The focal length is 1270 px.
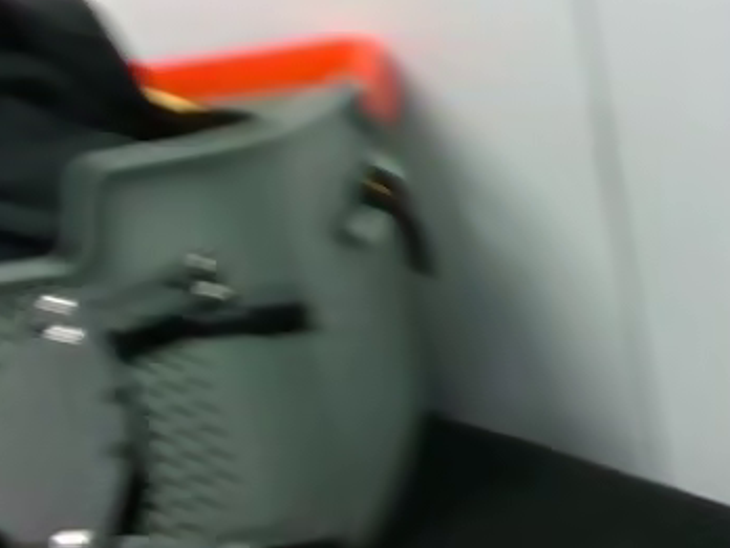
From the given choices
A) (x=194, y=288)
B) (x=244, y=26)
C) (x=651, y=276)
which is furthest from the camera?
(x=244, y=26)

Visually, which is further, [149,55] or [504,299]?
[149,55]

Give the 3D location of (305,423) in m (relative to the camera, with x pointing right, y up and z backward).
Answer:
(-0.023, -0.057, -0.493)

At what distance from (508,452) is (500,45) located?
0.613 feet

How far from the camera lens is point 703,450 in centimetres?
56.2

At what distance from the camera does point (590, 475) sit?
555 mm

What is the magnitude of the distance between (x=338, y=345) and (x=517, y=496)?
0.363 feet

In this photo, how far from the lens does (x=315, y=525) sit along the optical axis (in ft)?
1.650

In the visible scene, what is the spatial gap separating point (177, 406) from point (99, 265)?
0.203ft

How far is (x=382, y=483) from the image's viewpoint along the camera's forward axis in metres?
0.538

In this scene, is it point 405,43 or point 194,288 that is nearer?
point 194,288

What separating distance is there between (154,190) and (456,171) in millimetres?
201

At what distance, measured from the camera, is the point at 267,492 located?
1.616 feet

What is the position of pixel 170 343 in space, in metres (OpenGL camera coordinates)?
(-0.071, -0.025, -0.472)

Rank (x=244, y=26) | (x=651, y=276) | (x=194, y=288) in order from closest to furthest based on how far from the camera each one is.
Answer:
(x=194, y=288)
(x=651, y=276)
(x=244, y=26)

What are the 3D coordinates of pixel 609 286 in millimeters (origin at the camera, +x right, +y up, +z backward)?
(110, -6, -568)

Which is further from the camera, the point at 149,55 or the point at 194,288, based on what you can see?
the point at 149,55

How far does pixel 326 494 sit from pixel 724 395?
178 millimetres

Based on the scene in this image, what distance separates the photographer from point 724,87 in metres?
0.488

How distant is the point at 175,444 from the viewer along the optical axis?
486 millimetres

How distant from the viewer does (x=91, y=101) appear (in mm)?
524

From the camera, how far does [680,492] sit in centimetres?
53.0

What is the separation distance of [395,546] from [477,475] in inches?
2.56
